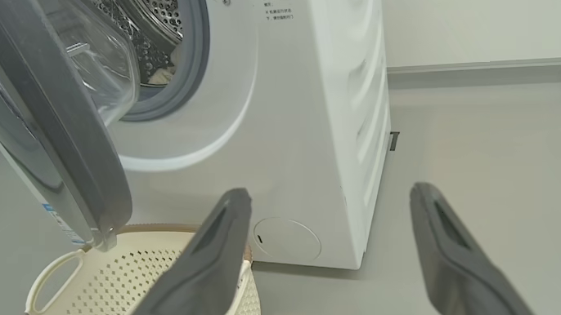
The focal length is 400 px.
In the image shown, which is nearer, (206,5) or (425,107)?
(206,5)

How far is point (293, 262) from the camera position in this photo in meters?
0.674

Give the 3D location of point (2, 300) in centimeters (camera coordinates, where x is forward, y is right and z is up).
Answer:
(83.9, -52.9, -27.5)

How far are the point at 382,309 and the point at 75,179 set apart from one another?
0.470 meters

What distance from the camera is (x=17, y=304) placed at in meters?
0.816

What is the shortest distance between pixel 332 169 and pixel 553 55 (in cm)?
80.7

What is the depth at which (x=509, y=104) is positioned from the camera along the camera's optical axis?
96.8cm

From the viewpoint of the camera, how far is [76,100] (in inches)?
11.14

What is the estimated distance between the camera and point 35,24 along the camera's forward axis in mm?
260

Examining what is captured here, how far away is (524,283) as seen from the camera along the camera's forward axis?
1.876 feet

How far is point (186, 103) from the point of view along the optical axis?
1.844 feet

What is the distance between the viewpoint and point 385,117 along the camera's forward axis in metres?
0.856

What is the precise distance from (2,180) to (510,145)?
1382mm

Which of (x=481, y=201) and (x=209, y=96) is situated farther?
(x=481, y=201)

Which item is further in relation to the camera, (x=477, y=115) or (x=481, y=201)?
(x=477, y=115)

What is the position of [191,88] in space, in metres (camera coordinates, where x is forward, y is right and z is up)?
(0.538, -0.112, 0.089)

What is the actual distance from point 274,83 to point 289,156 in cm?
10.6

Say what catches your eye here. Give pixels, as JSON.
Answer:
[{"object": "cream-yellow clothes", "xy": [166, 74]}]
